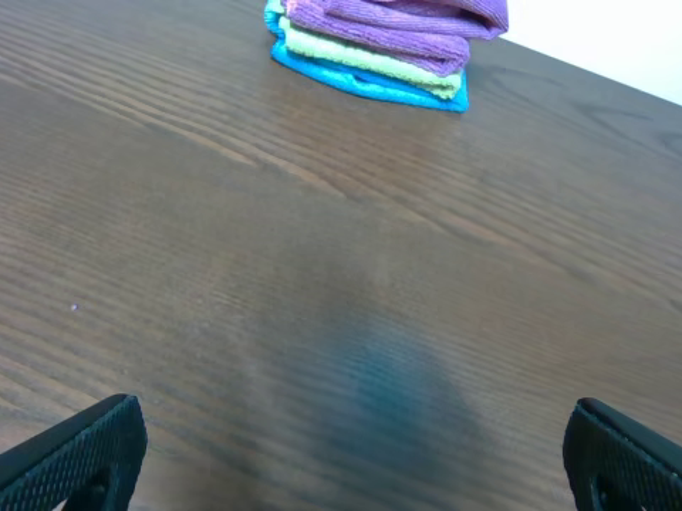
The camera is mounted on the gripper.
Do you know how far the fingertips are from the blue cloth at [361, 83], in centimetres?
33.4 cm
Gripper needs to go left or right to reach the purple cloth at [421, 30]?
right
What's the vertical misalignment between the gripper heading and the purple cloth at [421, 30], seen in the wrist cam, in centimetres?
up by 7.3 cm
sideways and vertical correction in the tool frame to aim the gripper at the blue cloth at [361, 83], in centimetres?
right by 0.9 cm and up by 3.3 cm
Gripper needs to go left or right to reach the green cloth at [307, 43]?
left
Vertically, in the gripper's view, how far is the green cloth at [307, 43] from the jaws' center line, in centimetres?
up by 6.4 cm
